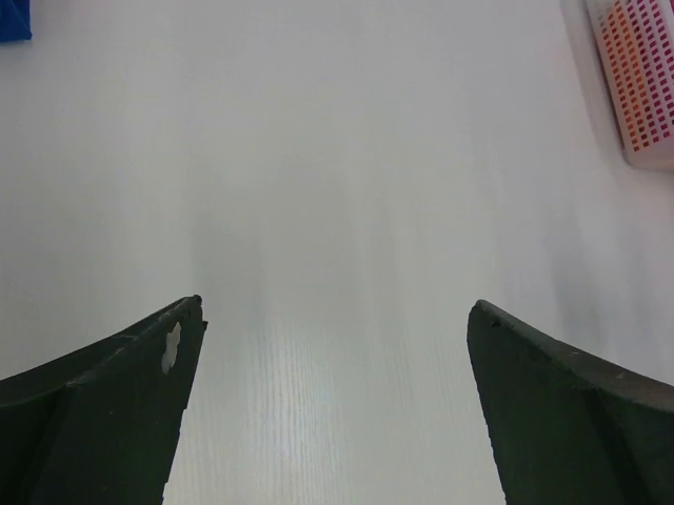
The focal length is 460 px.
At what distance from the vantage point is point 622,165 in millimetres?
621

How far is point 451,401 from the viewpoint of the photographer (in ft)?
1.29

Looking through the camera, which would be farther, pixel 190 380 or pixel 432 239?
pixel 432 239

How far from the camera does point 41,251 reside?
27.3 cm

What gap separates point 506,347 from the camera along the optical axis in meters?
0.12

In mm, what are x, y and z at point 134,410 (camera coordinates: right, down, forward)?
(-45, 35, 100)

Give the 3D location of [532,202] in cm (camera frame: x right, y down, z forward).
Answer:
(21.7, -5.6, 50.8)

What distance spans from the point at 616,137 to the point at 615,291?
23.0 cm

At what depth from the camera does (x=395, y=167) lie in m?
0.42

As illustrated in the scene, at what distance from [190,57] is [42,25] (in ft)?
0.32

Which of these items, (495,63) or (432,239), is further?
(495,63)

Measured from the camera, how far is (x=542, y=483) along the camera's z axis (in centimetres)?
9.5

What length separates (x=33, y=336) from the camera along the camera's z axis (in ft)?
0.86

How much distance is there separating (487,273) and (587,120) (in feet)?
1.01

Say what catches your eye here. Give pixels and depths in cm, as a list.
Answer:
- basket (651, 88): 58.2 cm

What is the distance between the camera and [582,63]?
2.077ft

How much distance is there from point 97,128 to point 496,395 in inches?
11.88

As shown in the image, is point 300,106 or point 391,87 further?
point 391,87
